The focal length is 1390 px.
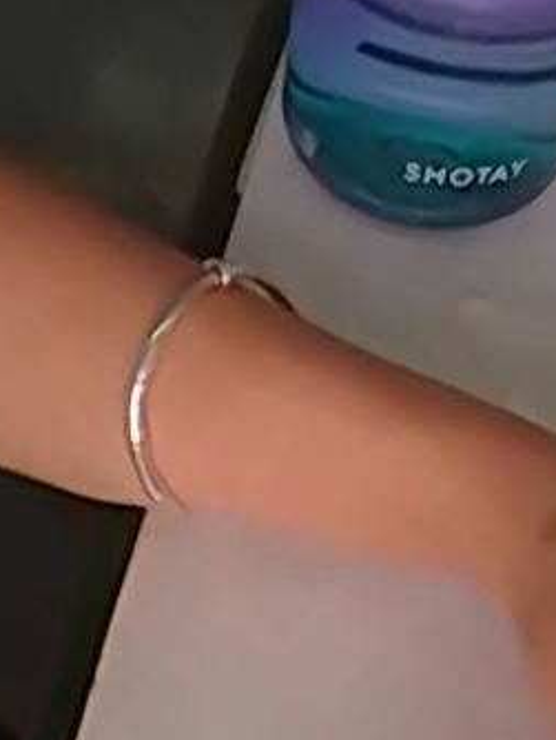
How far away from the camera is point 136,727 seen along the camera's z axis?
0.331m

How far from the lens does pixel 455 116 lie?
0.419 meters

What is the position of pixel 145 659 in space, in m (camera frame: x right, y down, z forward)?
(-0.032, 0.069, 0.334)

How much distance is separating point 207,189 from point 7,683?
24.8cm

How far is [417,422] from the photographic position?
11.58 inches

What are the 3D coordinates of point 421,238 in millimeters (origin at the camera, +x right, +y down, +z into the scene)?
(42, -39, 409)

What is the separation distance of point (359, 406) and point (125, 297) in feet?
0.205

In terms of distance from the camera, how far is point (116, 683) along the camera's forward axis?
33.5 cm

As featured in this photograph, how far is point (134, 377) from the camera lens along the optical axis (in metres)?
0.312

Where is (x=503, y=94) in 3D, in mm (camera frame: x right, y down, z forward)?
(66, -80, 404)

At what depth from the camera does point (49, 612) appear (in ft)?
1.849

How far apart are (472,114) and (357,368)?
141 mm

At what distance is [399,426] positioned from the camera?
29.6 cm

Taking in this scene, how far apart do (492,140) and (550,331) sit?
0.062 meters

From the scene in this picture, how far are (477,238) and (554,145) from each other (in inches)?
1.42

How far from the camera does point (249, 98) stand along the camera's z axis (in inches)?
17.31

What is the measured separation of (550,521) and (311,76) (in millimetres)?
180

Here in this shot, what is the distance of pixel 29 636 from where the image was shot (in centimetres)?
56.9

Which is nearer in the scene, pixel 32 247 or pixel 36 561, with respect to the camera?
pixel 32 247
